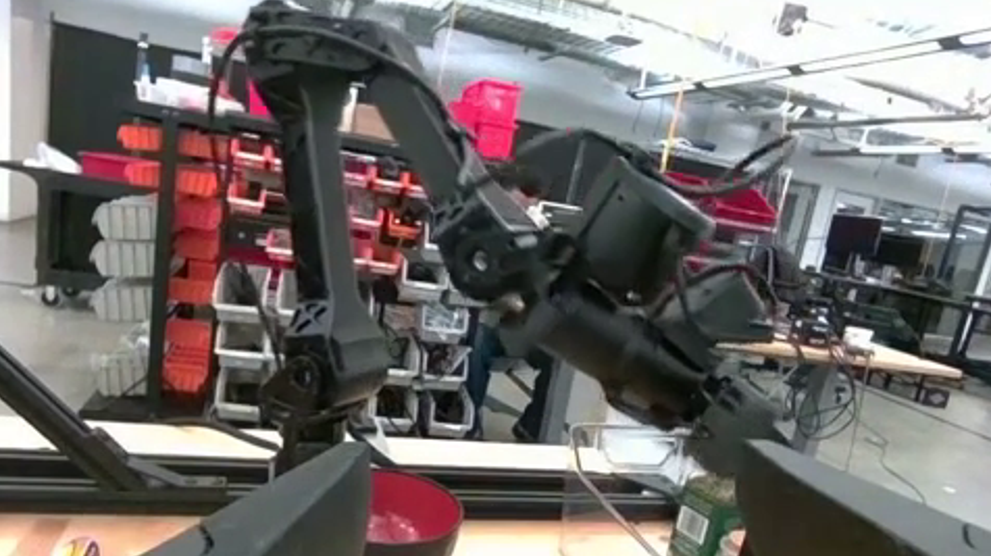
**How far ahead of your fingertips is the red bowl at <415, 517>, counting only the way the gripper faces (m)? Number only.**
0.339

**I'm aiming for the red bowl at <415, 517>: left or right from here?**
left

